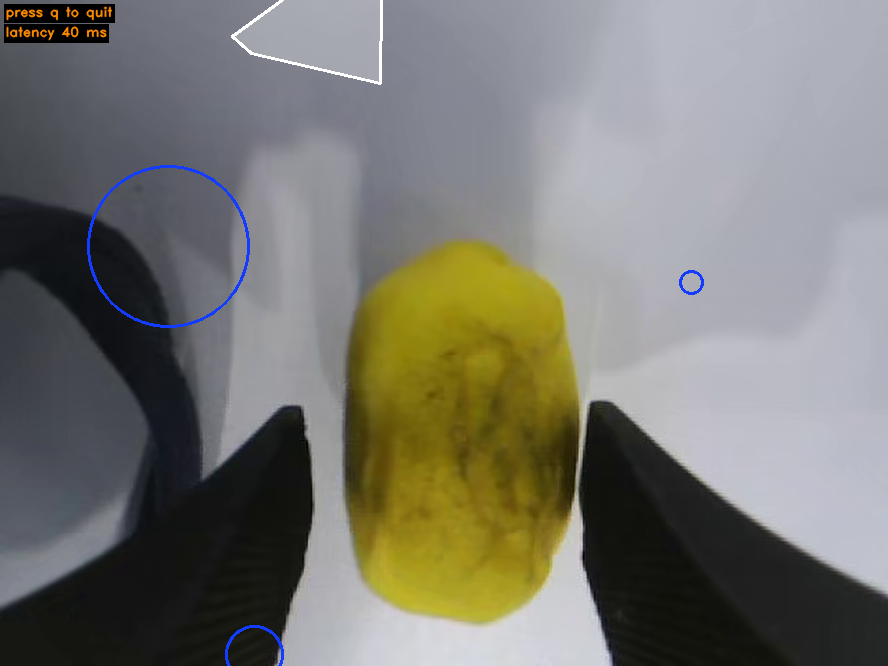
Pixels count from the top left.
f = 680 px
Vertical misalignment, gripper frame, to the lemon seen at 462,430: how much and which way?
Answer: up 11 millimeters
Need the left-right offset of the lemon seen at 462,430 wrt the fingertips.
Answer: right 3 millimeters
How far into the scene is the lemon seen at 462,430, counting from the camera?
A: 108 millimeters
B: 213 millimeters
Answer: A
